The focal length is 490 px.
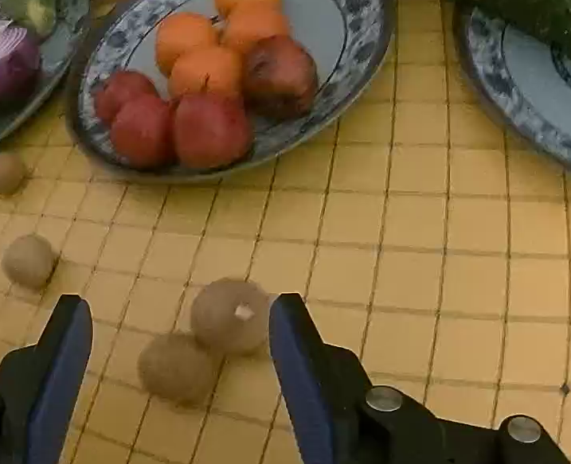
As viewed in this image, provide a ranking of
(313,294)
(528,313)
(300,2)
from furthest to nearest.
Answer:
(300,2) → (313,294) → (528,313)

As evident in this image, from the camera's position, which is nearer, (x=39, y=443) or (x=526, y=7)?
(x=39, y=443)

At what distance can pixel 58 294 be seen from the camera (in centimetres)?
20.3

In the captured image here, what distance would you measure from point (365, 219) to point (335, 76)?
6.8cm

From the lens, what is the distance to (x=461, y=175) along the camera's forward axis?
18.0 cm

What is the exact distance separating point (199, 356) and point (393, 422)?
9.1 cm

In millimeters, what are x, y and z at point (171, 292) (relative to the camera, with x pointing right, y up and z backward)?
(-44, -24, -189)

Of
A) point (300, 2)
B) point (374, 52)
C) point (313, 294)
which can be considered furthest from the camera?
point (300, 2)

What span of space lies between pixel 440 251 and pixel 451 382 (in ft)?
0.152

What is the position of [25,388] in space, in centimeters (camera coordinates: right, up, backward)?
(-4.5, -3.0, -7.7)

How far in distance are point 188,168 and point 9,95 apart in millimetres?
137

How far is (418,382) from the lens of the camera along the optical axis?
0.496 feet

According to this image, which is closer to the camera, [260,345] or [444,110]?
[260,345]

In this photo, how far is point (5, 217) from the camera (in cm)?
23.6

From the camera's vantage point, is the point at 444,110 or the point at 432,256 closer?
the point at 432,256

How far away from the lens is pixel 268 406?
0.160m

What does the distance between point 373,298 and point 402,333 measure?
0.053ft

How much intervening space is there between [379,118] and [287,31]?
57mm

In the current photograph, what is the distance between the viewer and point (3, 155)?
23.4cm

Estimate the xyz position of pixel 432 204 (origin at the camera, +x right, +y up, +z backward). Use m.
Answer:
(0.056, 0.009, -0.178)

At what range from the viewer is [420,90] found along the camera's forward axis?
20.2 centimetres

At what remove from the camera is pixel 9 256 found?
0.644 ft

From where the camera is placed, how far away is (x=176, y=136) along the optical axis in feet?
0.591
